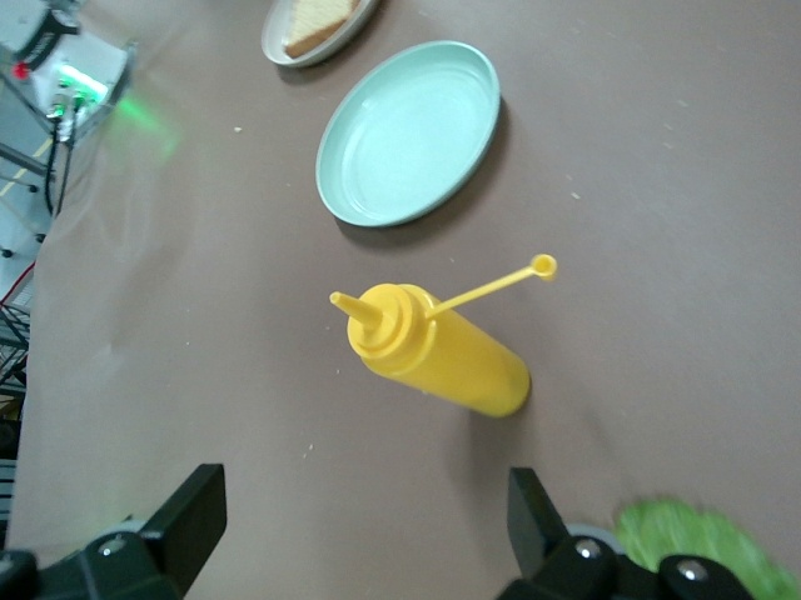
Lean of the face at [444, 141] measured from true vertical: 87°
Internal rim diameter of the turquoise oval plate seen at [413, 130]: 19cm
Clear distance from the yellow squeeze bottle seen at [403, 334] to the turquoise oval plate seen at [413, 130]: 14cm
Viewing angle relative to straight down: 39°
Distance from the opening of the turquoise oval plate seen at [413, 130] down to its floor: 2cm
